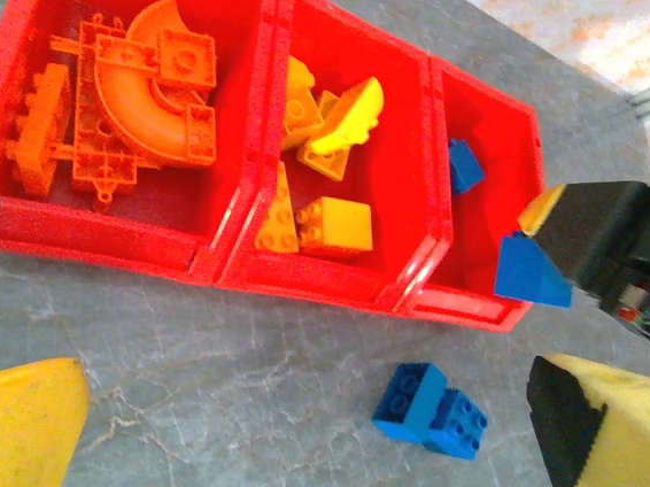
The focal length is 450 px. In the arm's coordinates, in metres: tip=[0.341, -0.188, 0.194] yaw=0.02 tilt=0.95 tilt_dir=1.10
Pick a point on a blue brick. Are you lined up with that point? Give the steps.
Blue brick: at (466, 170)
Where the gripper would land if lowered straight down: (125, 379)
Error right in the picture: about 0.247 m
Error up in the picture: about 0.161 m
Picture right, in the arm's axes = (cos(yaw), sin(yaw)) = (cos(0.02), sin(0.02)) = (1.000, 0.020)
Picture up, in the arm's axes = (-sin(yaw), cos(yaw)) = (-0.020, 1.000)
Move = error right * picture right + error up * picture up = 0.247 * (1.000, 0.020) + 0.161 * (-0.020, 1.000) = (0.244, 0.166) m
New position = tip + move = (0.341, -0.188) + (0.244, 0.166) = (0.585, -0.022) m
Length of the move = sqrt(0.244^2 + 0.166^2) = 0.295 m
Lined up (within 0.02 m)? 0.295 >= 0.02, so no
